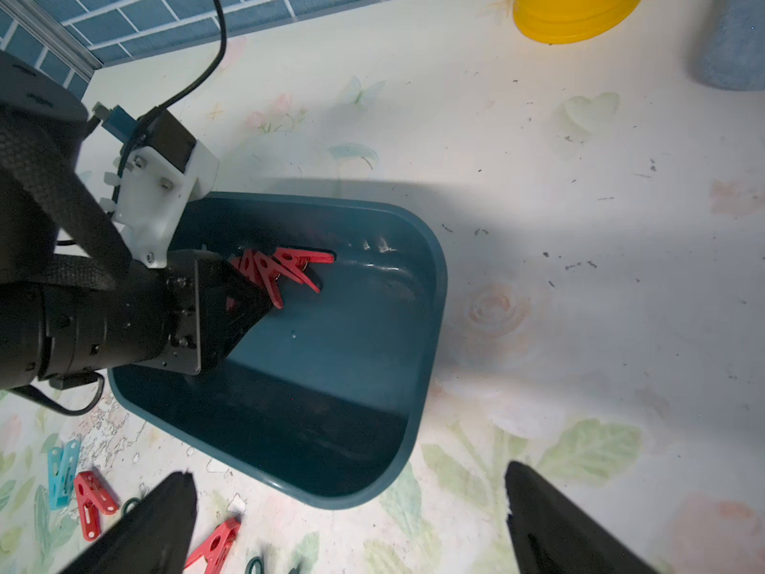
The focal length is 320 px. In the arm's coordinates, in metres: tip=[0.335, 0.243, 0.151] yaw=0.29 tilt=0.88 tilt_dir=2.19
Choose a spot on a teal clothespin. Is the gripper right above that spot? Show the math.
Teal clothespin: pixel (60, 457)
Spot straight below the gripper: (396, 459)
Gap right in the picture ≈ -0.359 m
Gap up in the picture ≈ -0.018 m
Picture right, in the arm's axes = (cos(yaw), sin(yaw)) = (cos(0.29), sin(0.29)) = (0.958, 0.286)
Picture up, in the arm's axes = (-sin(yaw), cos(yaw)) = (-0.286, 0.958)
Move = gap right × picture right + gap up × picture up = -0.359 × (0.958, 0.286) + (-0.018) × (-0.286, 0.958) = (-0.339, -0.120) m
Goal = tip + move = (0.335, 0.243) + (-0.339, -0.120) = (-0.004, 0.123) m
Length of the move = √((-0.339)² + (-0.120)²) = 0.360 m
Lined up (within 0.02 m)? 0.360 ≥ 0.02, so no
